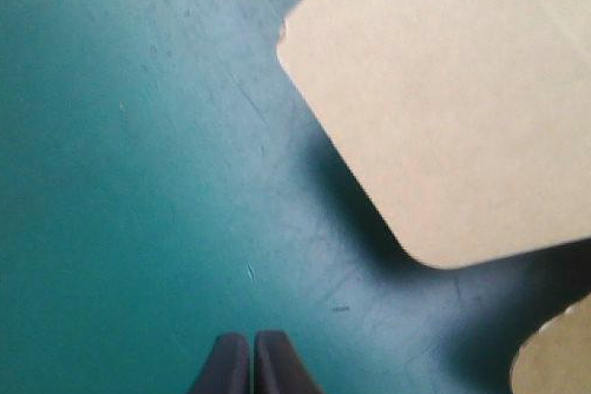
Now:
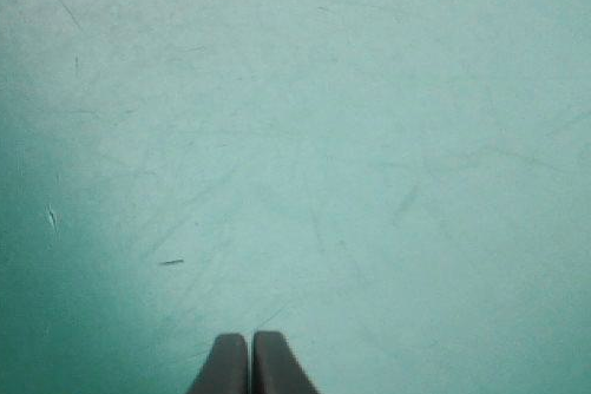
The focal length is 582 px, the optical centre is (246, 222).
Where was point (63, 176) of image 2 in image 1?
[257, 241]
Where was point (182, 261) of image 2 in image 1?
[348, 307]
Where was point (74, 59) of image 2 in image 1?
[261, 146]
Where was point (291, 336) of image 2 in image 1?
[434, 370]
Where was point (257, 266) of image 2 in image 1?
[406, 313]
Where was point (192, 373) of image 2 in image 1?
[358, 393]
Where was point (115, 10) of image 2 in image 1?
[289, 103]
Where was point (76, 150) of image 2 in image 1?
[265, 220]
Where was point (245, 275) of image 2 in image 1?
[397, 320]
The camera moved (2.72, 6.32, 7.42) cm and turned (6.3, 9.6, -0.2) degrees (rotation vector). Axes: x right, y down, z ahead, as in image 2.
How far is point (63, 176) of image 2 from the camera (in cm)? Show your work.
Same point in image 1: (257, 241)
Lens distortion: small
Corrected for the turn = (257, 241) rotated by (-6.3, -9.6, 0.2) degrees = (158, 306)
Shift in y = 306 − 176 = 130 px
Pixels from centre = 306 − 222 = 84 px
Depth = (focal length × move down − pixels from centre × move ahead) / shift = (582 × 6.32 − 84 × 7.42) / 130 = (3678.24 − 623.28) / 130 = 3054.96 / 130 = 23.5 cm
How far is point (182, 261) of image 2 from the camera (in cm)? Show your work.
Same point in image 1: (348, 307)
Lens distortion: small
Corrected for the turn = (348, 307) rotated by (-6.3, -9.6, 0.2) degrees = (250, 372)
Shift in y = 372 − 261 = 111 px
Pixels from centre = 372 − 222 = 150 px
Depth = (focal length × move down − pixels from centre × move ahead) / shift = (582 × 6.32 − 150 × 7.42) / 111 = (3678.24 − 1113) / 111 = 2565.24 / 111 = 23.1 cm
